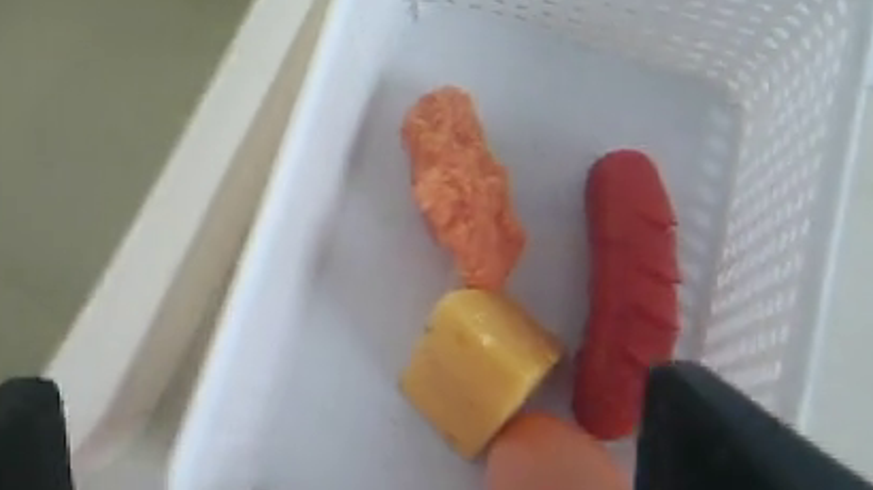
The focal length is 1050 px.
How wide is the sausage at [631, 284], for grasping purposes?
2.7cm
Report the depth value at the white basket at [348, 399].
34.8cm
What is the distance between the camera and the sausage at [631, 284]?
33.7cm
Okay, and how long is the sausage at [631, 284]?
9.4cm
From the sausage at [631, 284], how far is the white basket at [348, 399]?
10.0cm
